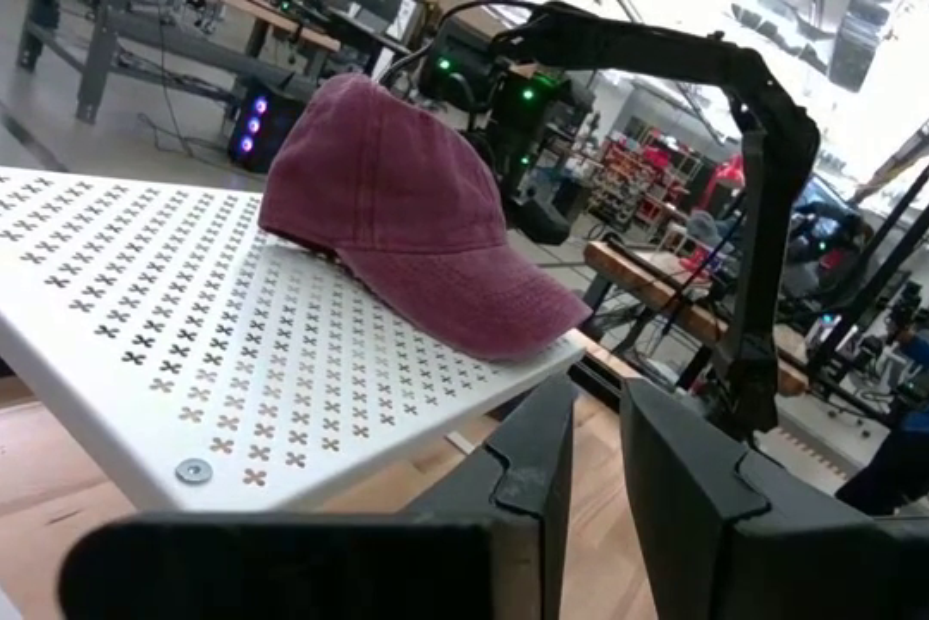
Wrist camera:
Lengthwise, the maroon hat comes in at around 20.3cm.
